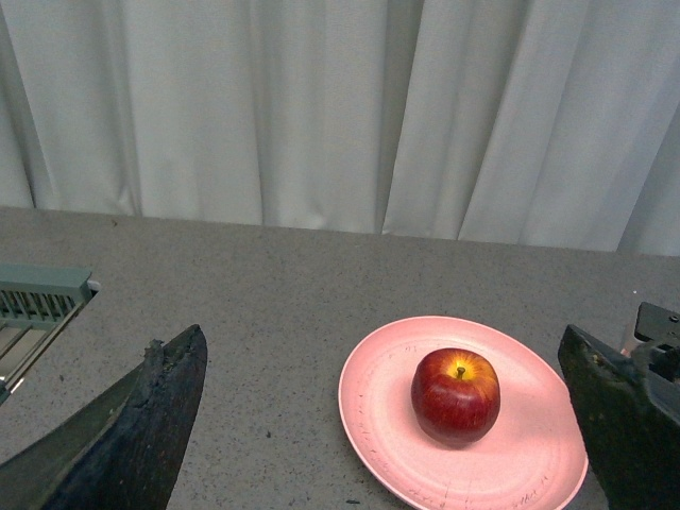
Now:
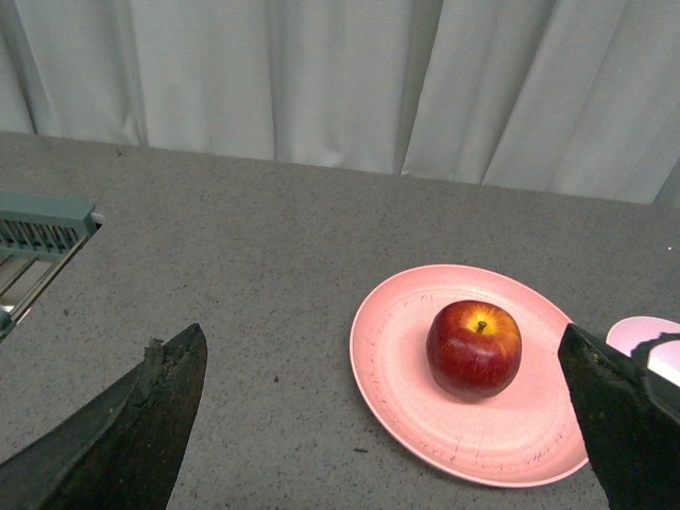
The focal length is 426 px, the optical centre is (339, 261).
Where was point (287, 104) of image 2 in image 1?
[273, 174]
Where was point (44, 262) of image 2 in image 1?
[37, 331]
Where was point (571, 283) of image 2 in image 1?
[546, 328]
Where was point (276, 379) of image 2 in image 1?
[269, 435]
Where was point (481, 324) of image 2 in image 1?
[460, 370]
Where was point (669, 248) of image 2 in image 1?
[635, 291]
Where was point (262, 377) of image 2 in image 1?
[255, 433]
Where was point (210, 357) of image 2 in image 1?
[204, 416]
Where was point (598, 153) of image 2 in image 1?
[561, 207]
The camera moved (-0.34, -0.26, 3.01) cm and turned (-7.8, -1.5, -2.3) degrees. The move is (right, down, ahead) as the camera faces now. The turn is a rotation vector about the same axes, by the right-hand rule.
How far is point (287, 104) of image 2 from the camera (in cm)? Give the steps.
In image 1: (273, 174)
Lens distortion: small
With the camera's turn undone = (273, 174) rotated by (7.8, 1.5, 2.3) degrees = (287, 109)
Disparity in y = 109 - 104 = 5 px, too small to triangulate
Depth by eye ≈ 62.2 cm
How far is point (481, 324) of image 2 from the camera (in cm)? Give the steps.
In image 1: (460, 370)
Lens distortion: small
With the camera's turn undone = (460, 370) rotated by (7.8, 1.5, 2.3) degrees = (466, 315)
Disparity in x = 466 - 481 = -15 px
Pixels from centre = 466 - 339 = 127 px
Depth = (focal length × move right - pixels from centre × move ahead) / disparity = (426 × (-0.34) - 127 × 3.01) / (-15) = (-144.84 - 382.27) / (-15) = -527.11 / (-15) = 35.1 cm
